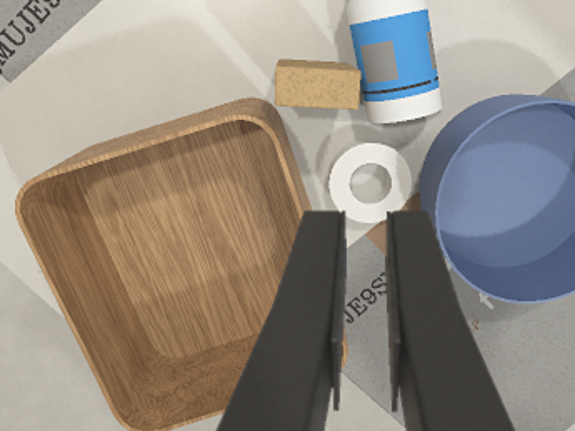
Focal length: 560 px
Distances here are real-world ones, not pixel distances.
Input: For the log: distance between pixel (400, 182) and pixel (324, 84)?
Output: 12.5 centimetres
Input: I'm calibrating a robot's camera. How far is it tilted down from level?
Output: 72°
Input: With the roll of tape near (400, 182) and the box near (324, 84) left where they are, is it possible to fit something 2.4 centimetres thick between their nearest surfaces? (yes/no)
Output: Yes
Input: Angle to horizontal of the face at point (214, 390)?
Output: 90°
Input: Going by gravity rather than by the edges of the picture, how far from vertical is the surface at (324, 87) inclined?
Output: 90°
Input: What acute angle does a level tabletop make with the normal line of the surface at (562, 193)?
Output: 90°
